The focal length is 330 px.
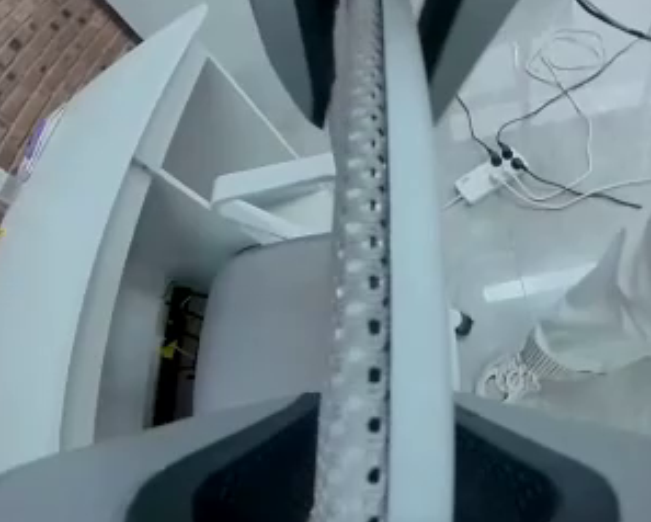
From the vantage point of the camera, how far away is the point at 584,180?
2.491 ft

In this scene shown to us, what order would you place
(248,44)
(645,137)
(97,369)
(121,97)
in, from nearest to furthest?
(97,369) → (121,97) → (645,137) → (248,44)

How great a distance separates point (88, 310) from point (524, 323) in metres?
0.88

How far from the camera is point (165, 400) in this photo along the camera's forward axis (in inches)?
44.60

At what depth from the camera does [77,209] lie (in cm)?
42.9

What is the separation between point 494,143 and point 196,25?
2.927 feet

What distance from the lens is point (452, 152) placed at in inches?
39.06

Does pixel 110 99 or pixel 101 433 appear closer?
pixel 110 99

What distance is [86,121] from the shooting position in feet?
1.92

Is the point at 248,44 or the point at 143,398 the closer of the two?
the point at 143,398

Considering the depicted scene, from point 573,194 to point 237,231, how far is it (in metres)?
0.89

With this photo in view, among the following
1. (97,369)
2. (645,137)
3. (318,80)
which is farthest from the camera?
(645,137)

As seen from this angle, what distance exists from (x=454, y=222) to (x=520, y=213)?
0.19 m

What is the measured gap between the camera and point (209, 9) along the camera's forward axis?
104.7 centimetres

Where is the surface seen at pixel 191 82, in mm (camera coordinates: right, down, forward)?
(-270, -342, 582)

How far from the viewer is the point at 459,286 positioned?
0.85m

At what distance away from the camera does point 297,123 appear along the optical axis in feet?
4.65

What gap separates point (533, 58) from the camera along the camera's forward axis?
3.159 ft

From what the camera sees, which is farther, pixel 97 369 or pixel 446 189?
pixel 446 189

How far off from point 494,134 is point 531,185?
0.23m

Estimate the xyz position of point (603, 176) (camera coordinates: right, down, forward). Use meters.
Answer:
(0.796, -0.235, 0.733)

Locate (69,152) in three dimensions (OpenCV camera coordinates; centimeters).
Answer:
(-51.2, -20.1, 56.2)

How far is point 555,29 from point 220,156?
1383 millimetres
